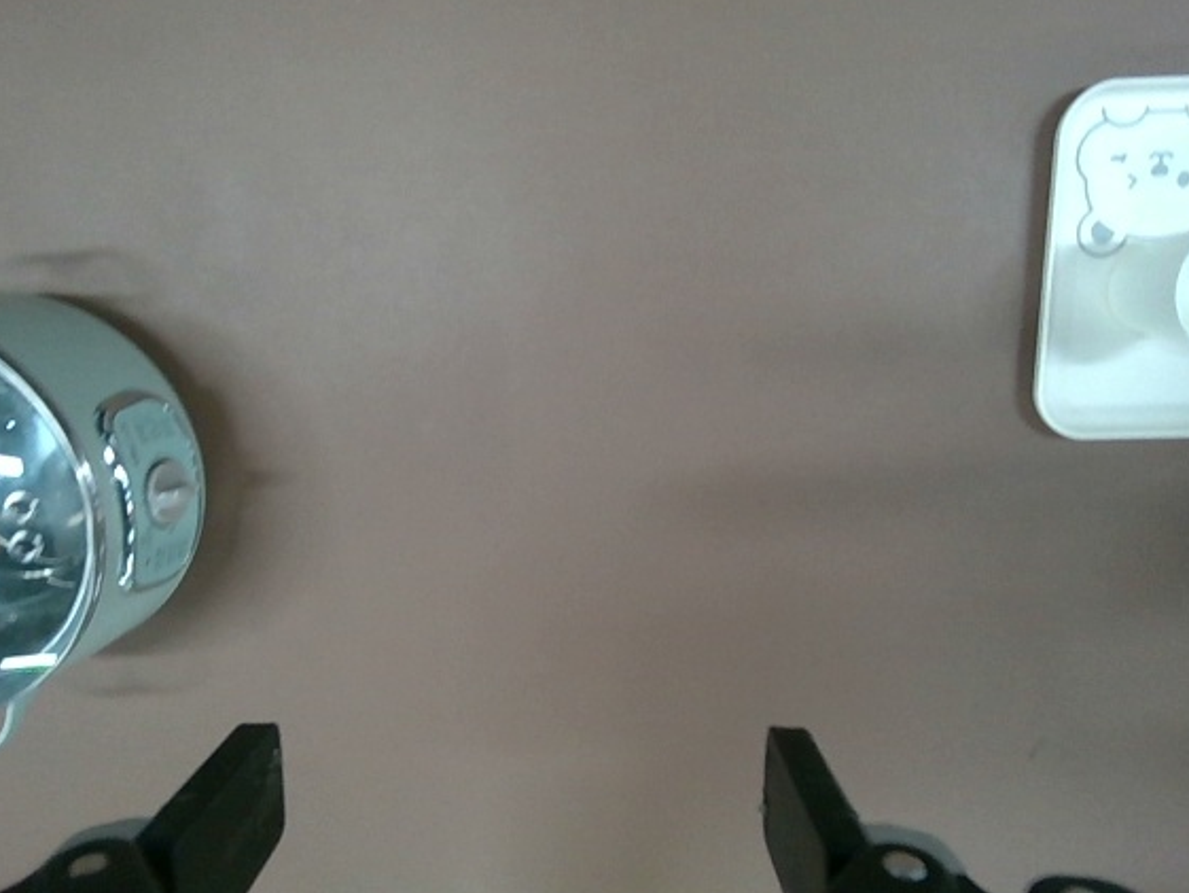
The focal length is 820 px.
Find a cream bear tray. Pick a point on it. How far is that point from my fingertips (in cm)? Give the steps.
Where the fingertips would meet: at (523, 771), depth ≈ 16.4 cm
Cream bear tray: at (1141, 357), depth ≈ 53.2 cm
Ahead = object depth - fingertip depth = 53.2 - 16.4 = 36.8 cm
Right of the fingertips ≈ 38.1 cm
Down from the fingertips ≈ -13.0 cm
Total distance = sqrt(ahead^2 + right^2 + down^2) = sqrt(36.8^2 + 38.1^2 + (-13.0)^2) = 54.5 cm
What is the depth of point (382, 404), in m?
0.567
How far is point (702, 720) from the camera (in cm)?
60.1
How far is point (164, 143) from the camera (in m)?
0.540
